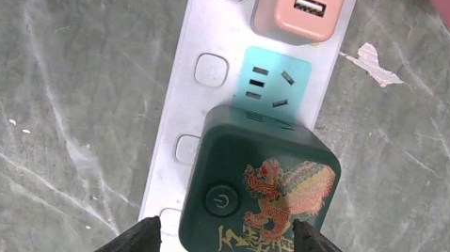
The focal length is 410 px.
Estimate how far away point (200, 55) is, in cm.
19.8
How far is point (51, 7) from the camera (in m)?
0.215
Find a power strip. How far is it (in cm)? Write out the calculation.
Location: (222, 54)
Edges: (168, 87), (314, 121)
Size in the image = sqrt((314 - 168)**2 + (121 - 87)**2) = 150 px
Real size ~ 7.6 cm
Depth = focal length * real size / size in the image = 410 * 7.6 / 150 = 20.8 cm
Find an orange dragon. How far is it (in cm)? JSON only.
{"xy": [292, 193], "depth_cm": 16.1}
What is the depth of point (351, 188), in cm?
25.8
